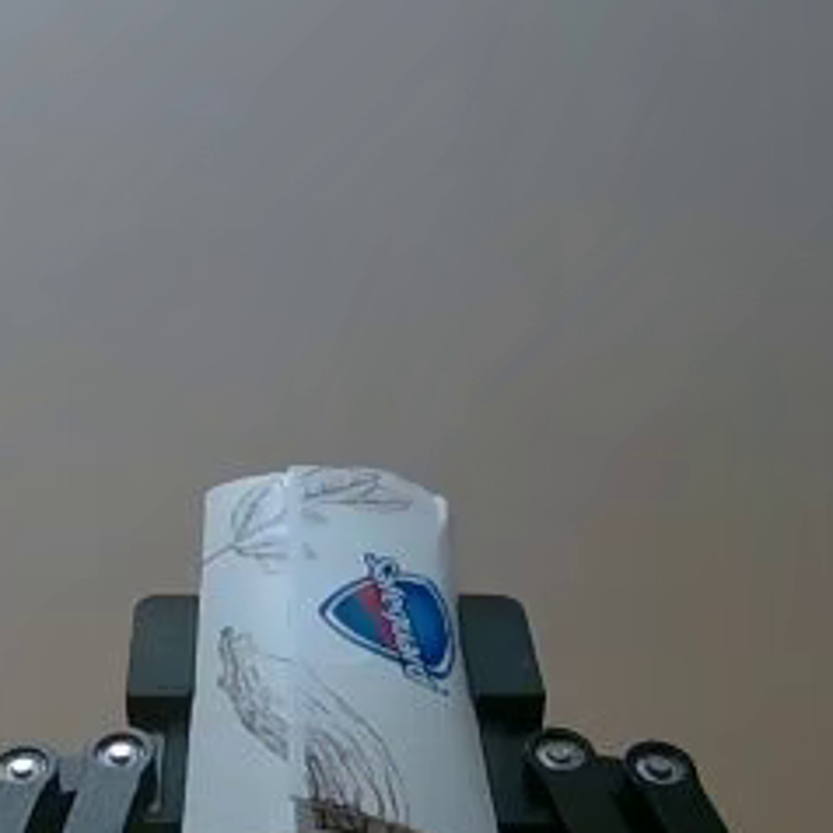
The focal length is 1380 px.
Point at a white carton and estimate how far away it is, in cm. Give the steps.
Location: (330, 708)
Edge pixels: (193, 705), (470, 695)
Size in pixels = √((470 − 193)² + (705 − 695)²) = 277 px
Physical size ≈ 3.1 cm
Distance from the camera = focal length × physical size / size in pixels = 1380 × 3.1 / 277 = 15.4 cm
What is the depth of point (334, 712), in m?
0.148
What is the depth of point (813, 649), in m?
0.406
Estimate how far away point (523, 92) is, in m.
0.410
